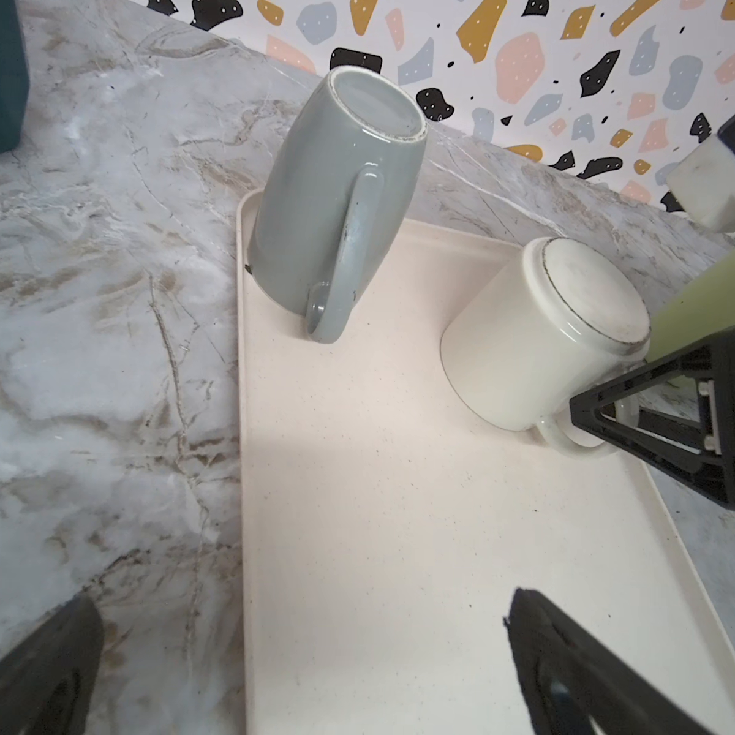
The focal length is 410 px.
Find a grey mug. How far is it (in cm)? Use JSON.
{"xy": [332, 209], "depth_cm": 19.6}
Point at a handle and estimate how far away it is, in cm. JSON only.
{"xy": [554, 431], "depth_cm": 25.3}
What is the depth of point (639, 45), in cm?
42.5
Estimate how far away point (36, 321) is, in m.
0.199
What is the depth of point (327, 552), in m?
0.190
